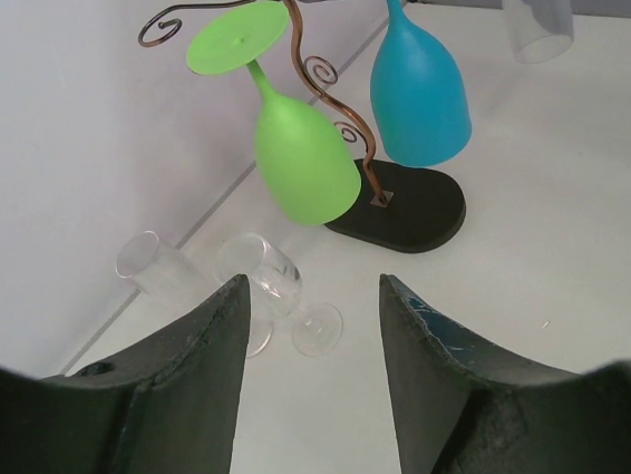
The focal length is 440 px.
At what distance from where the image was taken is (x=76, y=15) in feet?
1.766

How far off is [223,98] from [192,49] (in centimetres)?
44.0

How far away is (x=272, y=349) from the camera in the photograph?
21.85 inches

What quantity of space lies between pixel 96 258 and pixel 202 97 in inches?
12.04

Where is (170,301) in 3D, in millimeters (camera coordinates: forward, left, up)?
(463, 154, -69)

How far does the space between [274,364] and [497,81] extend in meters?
0.511

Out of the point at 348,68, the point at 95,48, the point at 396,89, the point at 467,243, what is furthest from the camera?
the point at 348,68

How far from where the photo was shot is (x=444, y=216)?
0.533 meters

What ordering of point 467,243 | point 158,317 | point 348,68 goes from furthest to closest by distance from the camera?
point 348,68 > point 158,317 > point 467,243

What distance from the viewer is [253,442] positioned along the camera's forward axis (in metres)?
0.498

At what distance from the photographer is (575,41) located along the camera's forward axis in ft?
1.995

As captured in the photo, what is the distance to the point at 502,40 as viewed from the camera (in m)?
0.678

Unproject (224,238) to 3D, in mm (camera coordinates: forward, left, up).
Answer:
(711, 148, -2)

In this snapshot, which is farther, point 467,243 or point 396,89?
point 467,243

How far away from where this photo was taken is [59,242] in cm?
64.0

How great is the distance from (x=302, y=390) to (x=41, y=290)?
434 millimetres

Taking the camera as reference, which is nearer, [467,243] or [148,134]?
[467,243]

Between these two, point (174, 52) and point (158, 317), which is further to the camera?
point (158, 317)

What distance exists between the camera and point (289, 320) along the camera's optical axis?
1.860 ft

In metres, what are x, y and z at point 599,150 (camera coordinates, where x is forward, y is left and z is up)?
(0.505, -0.336, 0.103)

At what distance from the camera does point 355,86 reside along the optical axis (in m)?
0.780

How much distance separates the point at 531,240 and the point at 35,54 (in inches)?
24.85

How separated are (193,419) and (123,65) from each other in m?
0.632
